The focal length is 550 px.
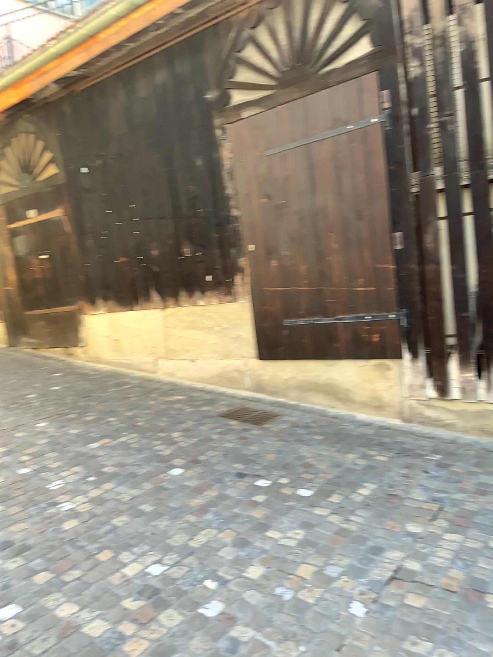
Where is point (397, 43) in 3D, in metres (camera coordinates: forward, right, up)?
(4.21, 1.16, 2.18)

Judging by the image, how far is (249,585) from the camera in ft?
8.32

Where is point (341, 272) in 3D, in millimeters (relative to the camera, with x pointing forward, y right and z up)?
(4793, 824, 478)

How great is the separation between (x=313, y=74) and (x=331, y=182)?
3.06 ft

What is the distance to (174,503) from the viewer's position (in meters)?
3.35

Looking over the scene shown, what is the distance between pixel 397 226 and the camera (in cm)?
441

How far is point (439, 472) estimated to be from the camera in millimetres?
3664

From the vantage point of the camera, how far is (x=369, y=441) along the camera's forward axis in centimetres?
426

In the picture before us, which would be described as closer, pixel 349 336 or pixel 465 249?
pixel 465 249

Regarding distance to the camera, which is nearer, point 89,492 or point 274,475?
point 89,492

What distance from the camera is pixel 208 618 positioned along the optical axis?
232 cm

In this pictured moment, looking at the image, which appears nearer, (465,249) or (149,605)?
(149,605)

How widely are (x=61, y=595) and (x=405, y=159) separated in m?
3.75

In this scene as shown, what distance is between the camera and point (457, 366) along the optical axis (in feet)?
14.2

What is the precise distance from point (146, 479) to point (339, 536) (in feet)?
4.54

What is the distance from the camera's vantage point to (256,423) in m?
4.77

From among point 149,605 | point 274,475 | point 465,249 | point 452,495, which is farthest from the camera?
point 465,249

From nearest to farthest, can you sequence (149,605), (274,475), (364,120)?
(149,605)
(274,475)
(364,120)

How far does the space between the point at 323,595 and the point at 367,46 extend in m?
4.00

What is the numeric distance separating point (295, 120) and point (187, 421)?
283 cm

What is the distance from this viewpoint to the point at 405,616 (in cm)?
231

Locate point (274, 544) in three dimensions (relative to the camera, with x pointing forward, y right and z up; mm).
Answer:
(2883, 144, -1147)

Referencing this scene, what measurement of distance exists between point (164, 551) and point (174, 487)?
0.74m
